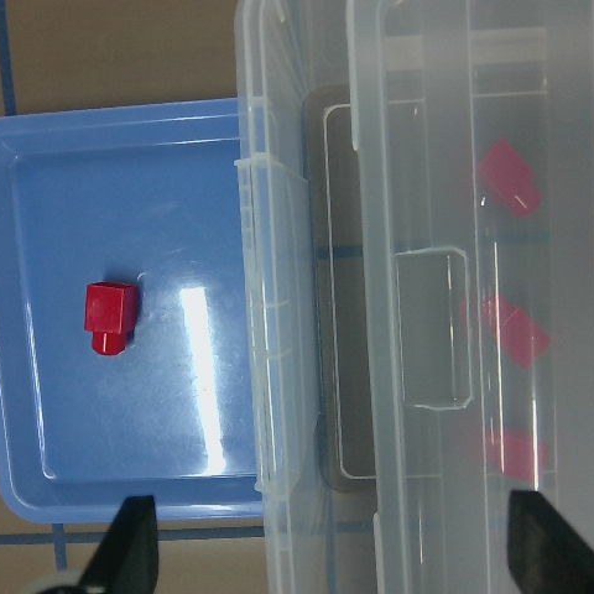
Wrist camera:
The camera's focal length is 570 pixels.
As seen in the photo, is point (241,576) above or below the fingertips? below
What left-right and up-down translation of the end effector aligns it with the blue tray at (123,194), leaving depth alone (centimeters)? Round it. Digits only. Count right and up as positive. (-15, 11)
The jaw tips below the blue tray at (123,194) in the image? yes
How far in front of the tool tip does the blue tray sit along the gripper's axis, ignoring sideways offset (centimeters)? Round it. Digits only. 33
